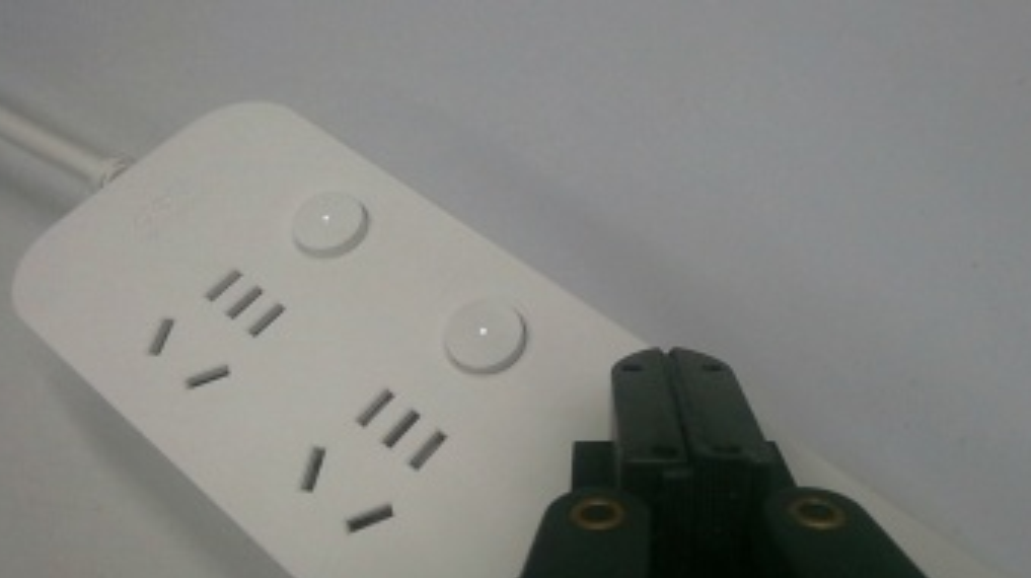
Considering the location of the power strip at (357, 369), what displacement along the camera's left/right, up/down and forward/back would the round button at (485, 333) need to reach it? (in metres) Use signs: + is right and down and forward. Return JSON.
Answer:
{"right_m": -0.023, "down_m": 0.007, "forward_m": -0.001}
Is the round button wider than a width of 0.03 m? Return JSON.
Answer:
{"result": false}
